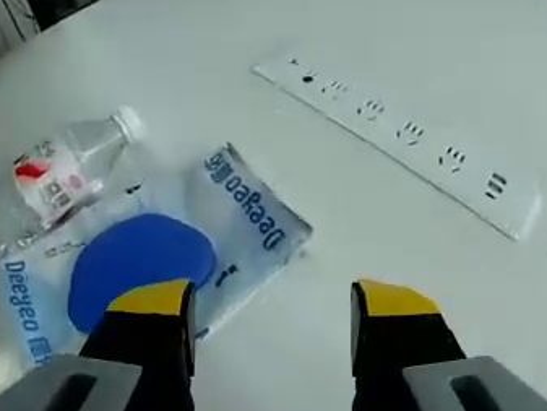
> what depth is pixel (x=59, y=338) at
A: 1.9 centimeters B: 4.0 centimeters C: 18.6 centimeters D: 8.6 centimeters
C
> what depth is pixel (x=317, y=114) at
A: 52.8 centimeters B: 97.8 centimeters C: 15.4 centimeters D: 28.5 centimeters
D
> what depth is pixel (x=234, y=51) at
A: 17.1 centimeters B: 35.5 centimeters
B
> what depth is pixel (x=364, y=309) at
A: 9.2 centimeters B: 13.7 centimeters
A
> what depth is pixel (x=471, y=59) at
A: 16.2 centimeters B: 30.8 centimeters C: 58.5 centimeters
B
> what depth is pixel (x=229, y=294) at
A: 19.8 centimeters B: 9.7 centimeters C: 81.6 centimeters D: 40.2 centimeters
A
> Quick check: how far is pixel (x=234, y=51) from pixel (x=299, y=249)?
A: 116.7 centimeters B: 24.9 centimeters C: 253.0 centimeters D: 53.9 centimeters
B
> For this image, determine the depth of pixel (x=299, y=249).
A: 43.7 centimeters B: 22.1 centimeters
B
